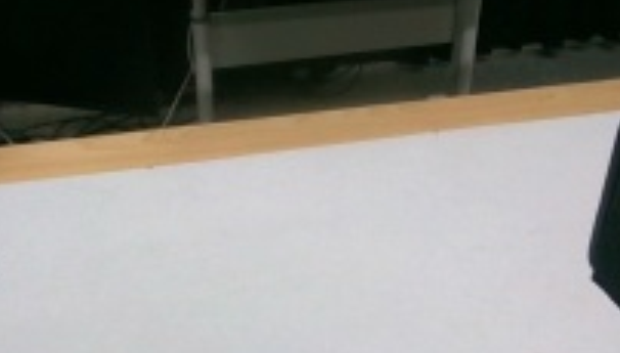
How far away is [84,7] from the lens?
1969mm

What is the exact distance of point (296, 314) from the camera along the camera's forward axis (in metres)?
0.319

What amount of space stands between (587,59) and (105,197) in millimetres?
2626

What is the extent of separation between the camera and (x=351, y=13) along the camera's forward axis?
1.971 meters

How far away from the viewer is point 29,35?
2.001m

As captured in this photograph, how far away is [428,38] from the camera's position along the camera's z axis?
206.3 cm

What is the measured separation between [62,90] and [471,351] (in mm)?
2021

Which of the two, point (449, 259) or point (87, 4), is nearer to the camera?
point (449, 259)

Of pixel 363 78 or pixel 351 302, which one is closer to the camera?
pixel 351 302

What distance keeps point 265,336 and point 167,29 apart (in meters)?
1.902

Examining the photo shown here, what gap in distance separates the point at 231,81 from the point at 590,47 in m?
1.491

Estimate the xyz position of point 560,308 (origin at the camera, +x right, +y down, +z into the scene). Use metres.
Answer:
(0.116, 0.062, 0.327)

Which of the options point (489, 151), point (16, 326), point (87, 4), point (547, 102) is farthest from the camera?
point (87, 4)

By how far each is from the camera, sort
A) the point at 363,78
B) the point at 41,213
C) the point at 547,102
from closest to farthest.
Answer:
the point at 41,213 < the point at 547,102 < the point at 363,78

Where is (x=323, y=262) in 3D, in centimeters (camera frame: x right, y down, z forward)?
(0.6, 4.5, 35.6)

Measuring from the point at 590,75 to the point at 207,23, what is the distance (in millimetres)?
1498

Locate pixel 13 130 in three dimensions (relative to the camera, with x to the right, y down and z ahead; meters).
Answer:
(-0.973, -0.151, 2.094)

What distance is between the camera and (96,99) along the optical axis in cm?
210.8

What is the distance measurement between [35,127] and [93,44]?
350 millimetres

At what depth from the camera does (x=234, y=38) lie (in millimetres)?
1930

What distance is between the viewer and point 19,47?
201.6 centimetres

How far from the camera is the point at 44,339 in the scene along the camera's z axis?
0.978ft
